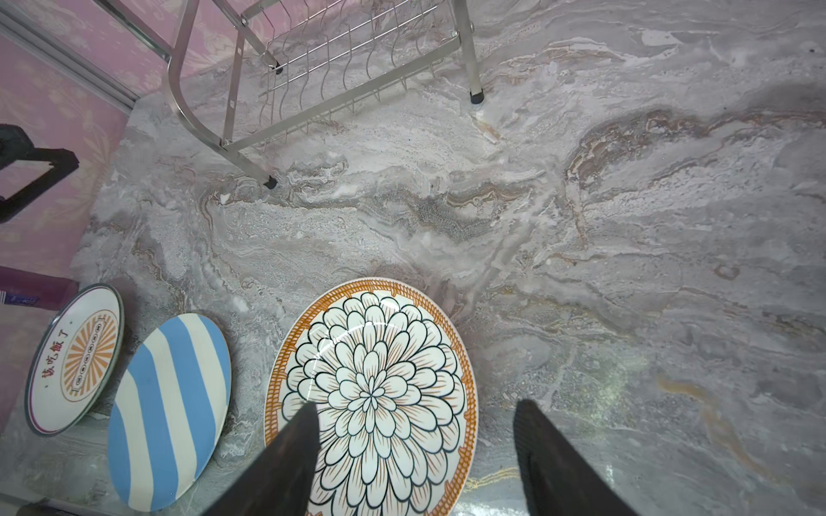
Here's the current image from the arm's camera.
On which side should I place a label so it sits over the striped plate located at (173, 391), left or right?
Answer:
left
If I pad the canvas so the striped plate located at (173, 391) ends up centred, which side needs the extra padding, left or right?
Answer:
left
